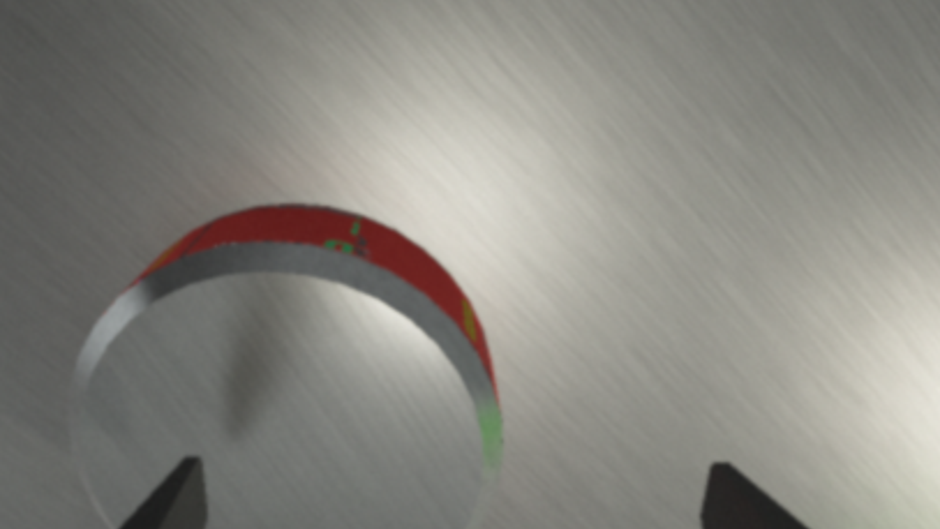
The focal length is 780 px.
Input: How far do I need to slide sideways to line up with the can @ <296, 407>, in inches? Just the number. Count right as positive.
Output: -1.1
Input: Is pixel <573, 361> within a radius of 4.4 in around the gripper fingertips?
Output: Yes
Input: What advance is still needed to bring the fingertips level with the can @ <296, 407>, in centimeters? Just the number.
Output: 1.2
